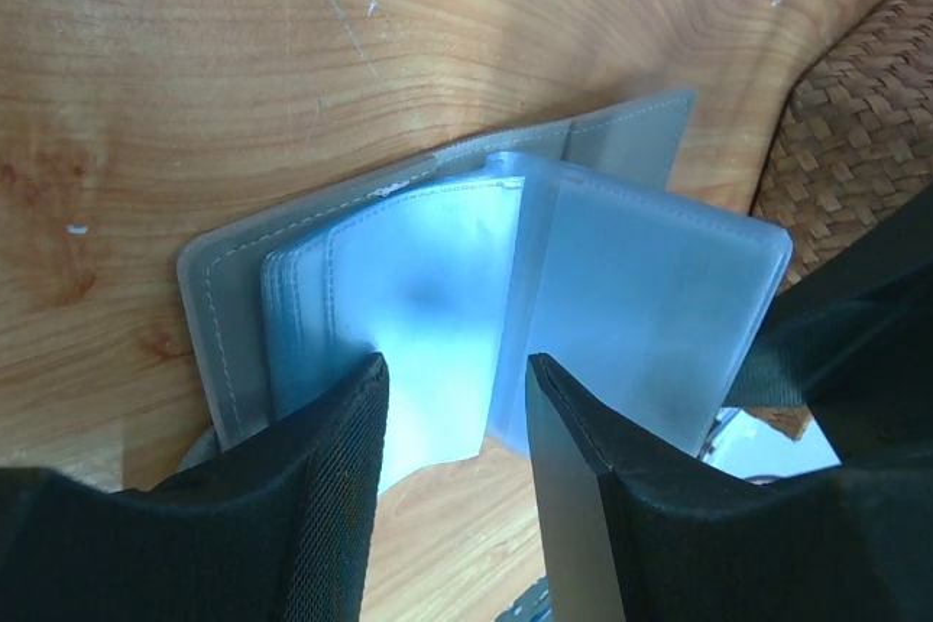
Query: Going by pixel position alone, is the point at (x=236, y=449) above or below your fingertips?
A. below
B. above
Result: A
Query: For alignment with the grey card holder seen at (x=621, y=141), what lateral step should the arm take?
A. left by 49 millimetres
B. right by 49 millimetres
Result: B
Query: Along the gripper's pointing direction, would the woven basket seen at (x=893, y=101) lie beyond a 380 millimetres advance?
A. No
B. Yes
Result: A
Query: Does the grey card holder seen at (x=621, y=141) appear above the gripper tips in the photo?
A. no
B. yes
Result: B
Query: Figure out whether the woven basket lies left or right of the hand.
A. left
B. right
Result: B
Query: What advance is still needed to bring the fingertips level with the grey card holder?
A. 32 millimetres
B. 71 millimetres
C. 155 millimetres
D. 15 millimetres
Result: B
